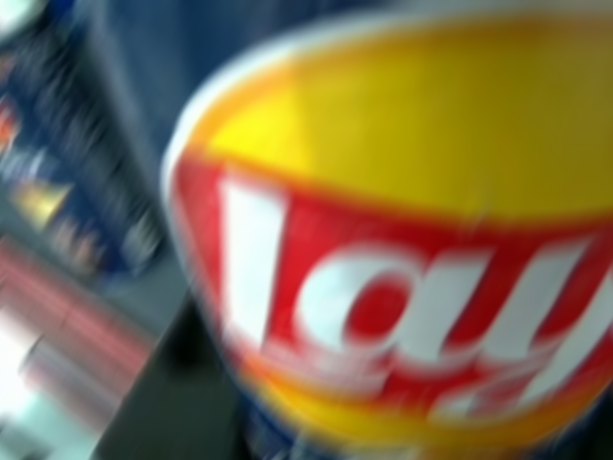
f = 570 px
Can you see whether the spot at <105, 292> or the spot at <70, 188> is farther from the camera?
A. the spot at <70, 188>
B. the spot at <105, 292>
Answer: B.
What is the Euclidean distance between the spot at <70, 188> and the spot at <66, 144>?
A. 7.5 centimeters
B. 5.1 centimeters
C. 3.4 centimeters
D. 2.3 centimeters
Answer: C.
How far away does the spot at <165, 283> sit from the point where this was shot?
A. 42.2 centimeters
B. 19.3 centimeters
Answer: A.
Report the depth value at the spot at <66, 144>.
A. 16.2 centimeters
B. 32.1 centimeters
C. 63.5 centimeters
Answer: B.
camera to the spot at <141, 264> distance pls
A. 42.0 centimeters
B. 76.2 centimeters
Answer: A.
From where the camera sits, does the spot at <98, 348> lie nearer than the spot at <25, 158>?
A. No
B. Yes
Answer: A.
